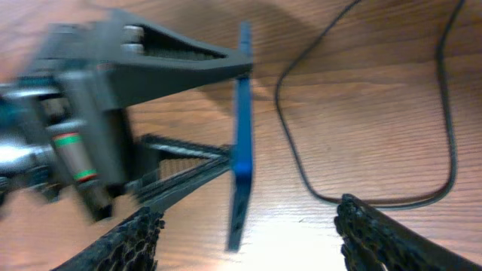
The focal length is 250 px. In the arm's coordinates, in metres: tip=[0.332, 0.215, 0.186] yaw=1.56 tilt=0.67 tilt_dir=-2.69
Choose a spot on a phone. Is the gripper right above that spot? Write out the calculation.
Phone: pixel (241, 135)
Spot straight below the gripper: (244, 220)
Error right in the image ≈ 0.001 m
Error up in the image ≈ 0.035 m
Image right, in the arm's axes = (cos(yaw), sin(yaw)) = (cos(1.56), sin(1.56)) = (0.011, 1.000)
Image up, in the arm's axes = (-sin(yaw), cos(yaw)) = (-1.000, 0.011)
Move = error right × image right + error up × image up = 0.001 × (0.011, 1.000) + 0.035 × (-1.000, 0.011) = (-0.035, 0.001) m
Goal = tip + move = (0.332, 0.215) + (-0.035, 0.001) = (0.297, 0.216) m
Length of the move = √((-0.035)² + 0.001²) = 0.035 m
Lined up (within 0.02 m)? 0.035 ≥ 0.02, so no
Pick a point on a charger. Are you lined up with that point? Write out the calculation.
Charger: pixel (278, 98)
Spot straight below the gripper: (244, 220)
Error right in the image ≈ -0.017 m (as if seen from straight overhead; perspective puts the point's pixel right of the landing spot)
Error up in the image ≈ 0.108 m
Image right, in the arm's axes = (cos(yaw), sin(yaw)) = (cos(1.56), sin(1.56)) = (0.011, 1.000)
Image up, in the arm's axes = (-sin(yaw), cos(yaw)) = (-1.000, 0.011)
Move = error right × image right + error up × image up = -0.017 × (0.011, 1.000) + 0.108 × (-1.000, 0.011) = (-0.108, -0.016) m
Goal = tip + move = (0.332, 0.215) + (-0.108, -0.016) = (0.224, 0.199) m
Length of the move = √((-0.108)² + (-0.016)²) = 0.109 m
Lined up (within 0.02 m)? 0.109 ≥ 0.02, so no
